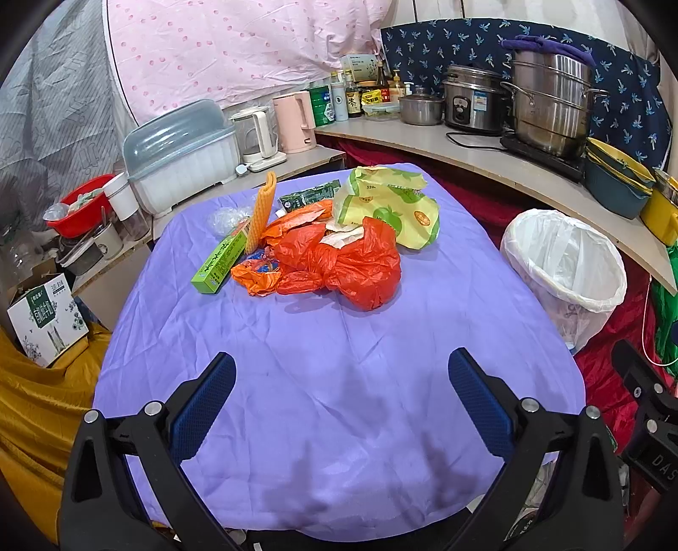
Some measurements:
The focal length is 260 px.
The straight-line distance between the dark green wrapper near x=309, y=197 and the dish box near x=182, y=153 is 50.7 centimetres.
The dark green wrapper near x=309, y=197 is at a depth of 46.2 centimetres.
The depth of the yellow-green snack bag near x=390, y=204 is 36.5 centimetres.
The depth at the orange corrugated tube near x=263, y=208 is 35.0 centimetres.
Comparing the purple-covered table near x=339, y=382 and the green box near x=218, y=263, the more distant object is the green box.
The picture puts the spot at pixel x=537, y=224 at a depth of 40.6 centimetres.
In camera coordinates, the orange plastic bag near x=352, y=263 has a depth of 29.3 centimetres.
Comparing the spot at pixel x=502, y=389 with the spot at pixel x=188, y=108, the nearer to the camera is the spot at pixel x=502, y=389.
